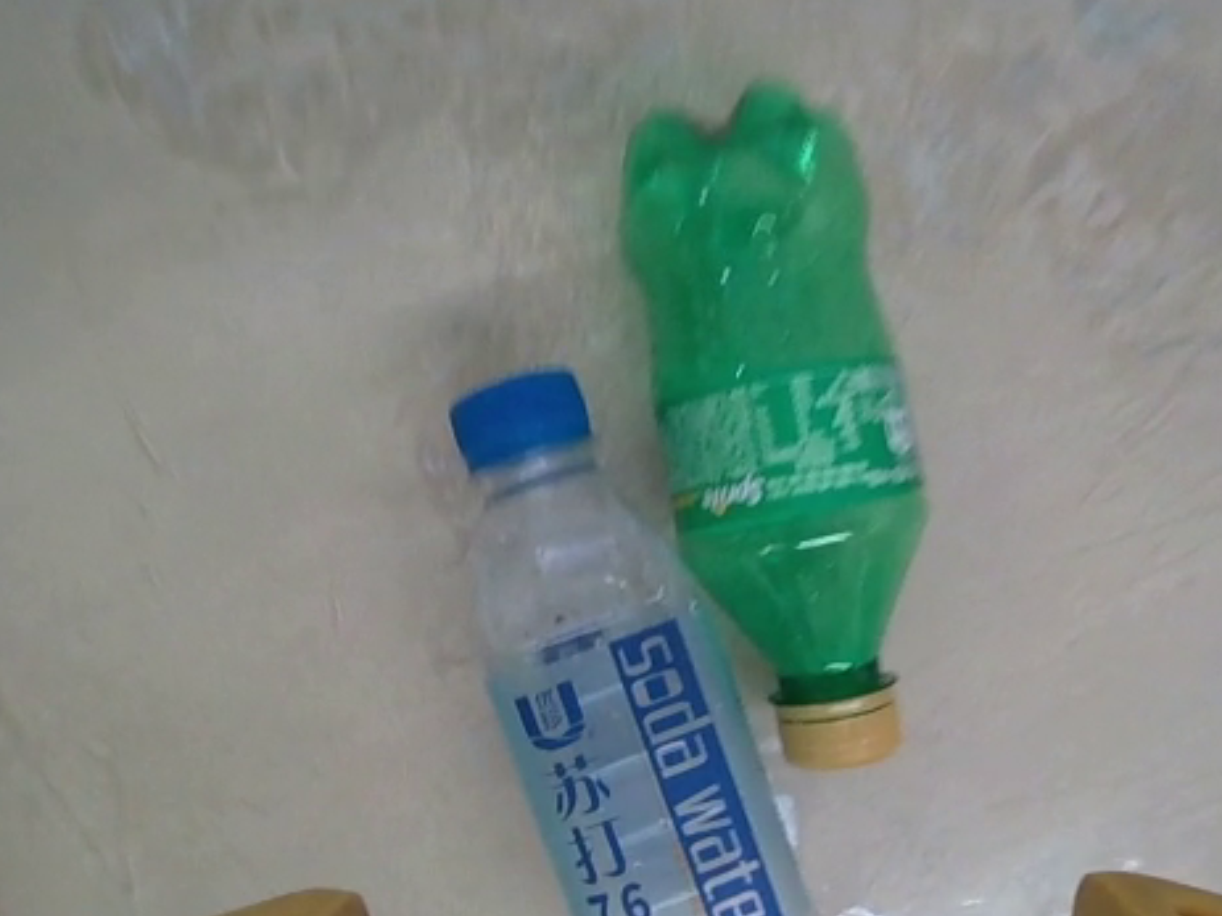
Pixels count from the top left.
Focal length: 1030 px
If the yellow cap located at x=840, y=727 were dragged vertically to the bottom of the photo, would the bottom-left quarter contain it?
No.
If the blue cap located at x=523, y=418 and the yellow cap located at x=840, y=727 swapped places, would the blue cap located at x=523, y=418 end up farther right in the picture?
Yes.
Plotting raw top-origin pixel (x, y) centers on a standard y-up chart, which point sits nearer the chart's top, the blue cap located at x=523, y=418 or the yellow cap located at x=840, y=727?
The yellow cap.
